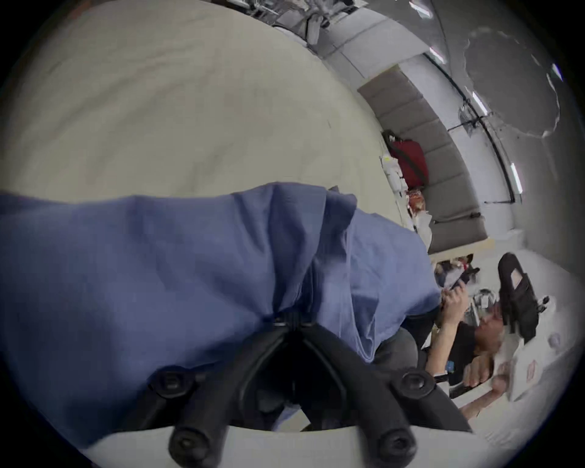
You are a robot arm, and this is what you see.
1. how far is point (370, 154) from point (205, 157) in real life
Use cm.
40.5cm.
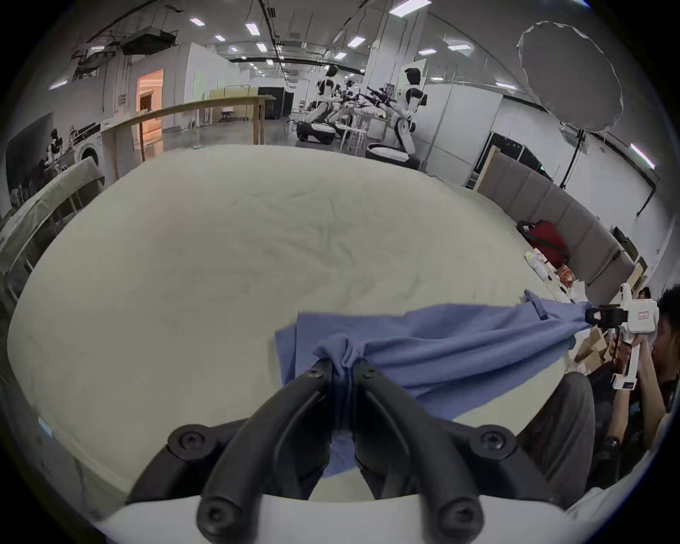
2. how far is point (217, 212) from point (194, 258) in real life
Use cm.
13.2cm.
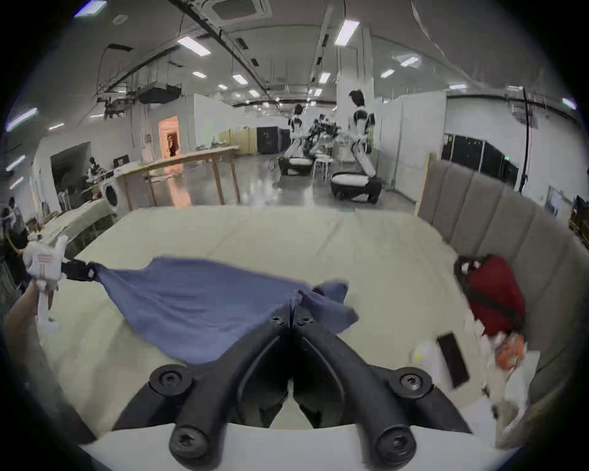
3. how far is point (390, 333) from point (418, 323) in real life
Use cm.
8.4cm.
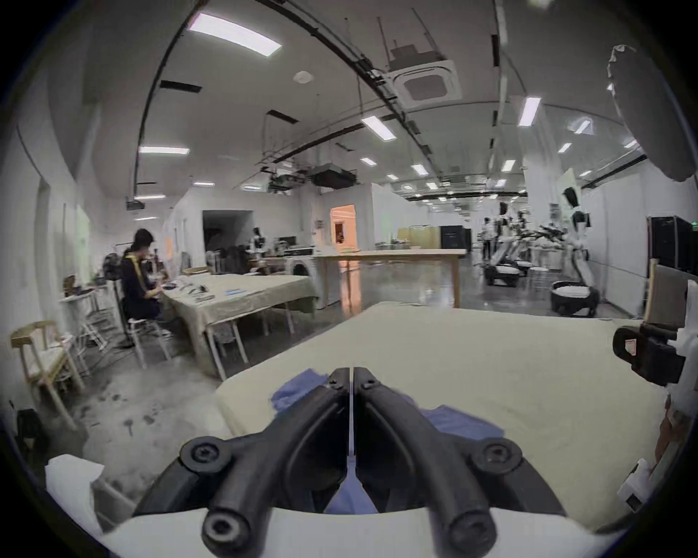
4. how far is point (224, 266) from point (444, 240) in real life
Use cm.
762.9cm.
